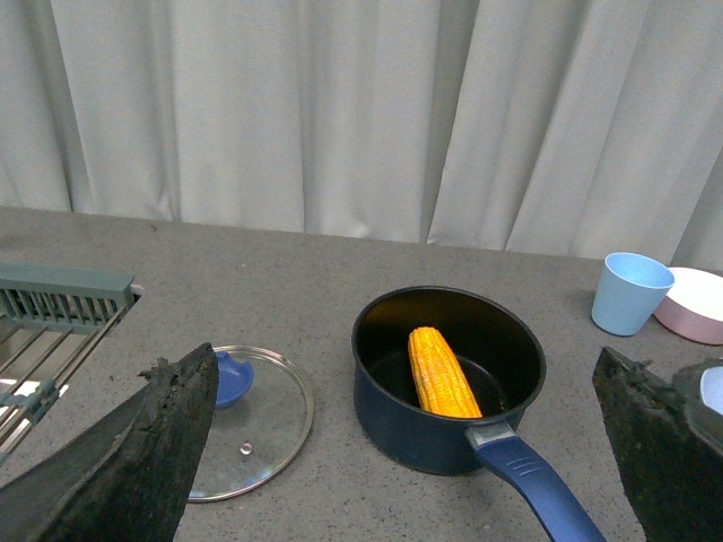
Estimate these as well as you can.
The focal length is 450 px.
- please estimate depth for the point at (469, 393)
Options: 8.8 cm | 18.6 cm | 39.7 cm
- 39.7 cm
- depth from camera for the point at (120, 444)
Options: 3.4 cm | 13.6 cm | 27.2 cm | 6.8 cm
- 6.8 cm
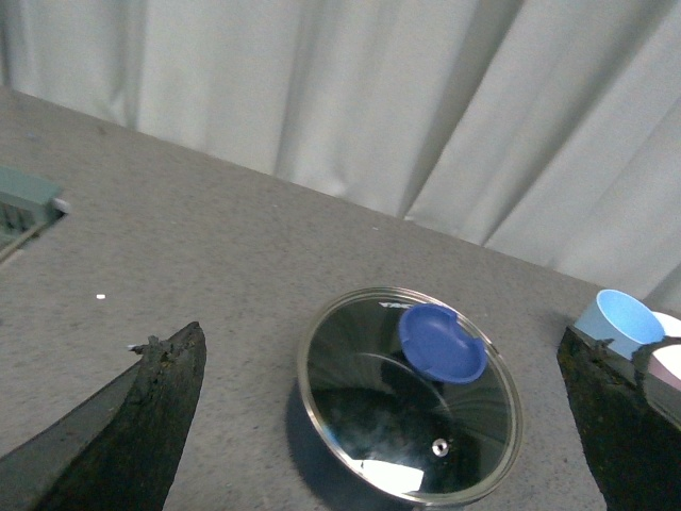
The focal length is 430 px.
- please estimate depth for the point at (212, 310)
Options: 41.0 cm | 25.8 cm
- 41.0 cm
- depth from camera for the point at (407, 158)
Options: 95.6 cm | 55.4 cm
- 55.4 cm
